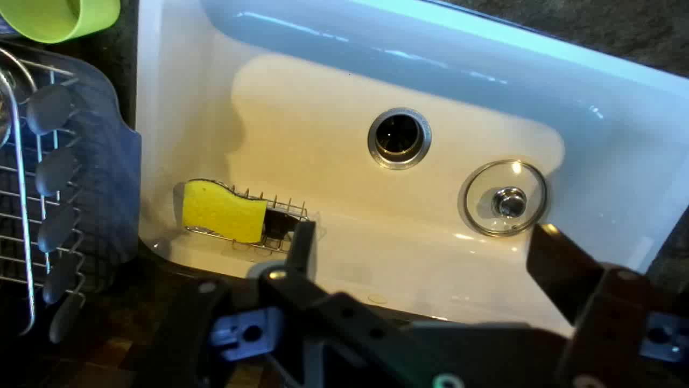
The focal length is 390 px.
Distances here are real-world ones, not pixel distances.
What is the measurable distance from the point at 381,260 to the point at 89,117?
1.593 ft

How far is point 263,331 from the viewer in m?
0.116

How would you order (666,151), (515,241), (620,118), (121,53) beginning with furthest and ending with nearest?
(515,241) → (620,118) → (666,151) → (121,53)

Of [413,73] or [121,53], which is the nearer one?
[121,53]

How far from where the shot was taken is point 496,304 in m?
0.704

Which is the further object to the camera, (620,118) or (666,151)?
(620,118)

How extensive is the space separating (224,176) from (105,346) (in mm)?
321

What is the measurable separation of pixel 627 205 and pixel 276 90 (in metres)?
0.588

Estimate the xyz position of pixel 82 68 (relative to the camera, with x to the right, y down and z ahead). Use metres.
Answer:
(-0.291, -0.139, 0.434)

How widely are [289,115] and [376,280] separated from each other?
31.9 cm

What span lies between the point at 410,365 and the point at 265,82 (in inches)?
25.14

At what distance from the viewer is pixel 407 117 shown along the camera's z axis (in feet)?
2.242

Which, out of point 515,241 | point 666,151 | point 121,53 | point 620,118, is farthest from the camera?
point 515,241

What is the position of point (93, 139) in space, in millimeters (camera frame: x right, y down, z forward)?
(-297, -66, 462)

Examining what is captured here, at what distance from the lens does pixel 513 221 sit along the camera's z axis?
0.749 metres

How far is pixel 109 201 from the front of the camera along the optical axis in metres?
0.484

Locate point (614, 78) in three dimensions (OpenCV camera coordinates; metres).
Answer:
(0.314, -0.137, 0.464)

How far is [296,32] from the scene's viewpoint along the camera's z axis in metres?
0.615

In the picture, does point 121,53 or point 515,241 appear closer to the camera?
point 121,53

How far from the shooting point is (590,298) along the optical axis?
0.099 metres

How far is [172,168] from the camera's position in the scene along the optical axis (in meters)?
0.589

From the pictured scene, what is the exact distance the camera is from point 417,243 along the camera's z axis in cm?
75.8

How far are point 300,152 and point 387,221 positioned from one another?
210 mm
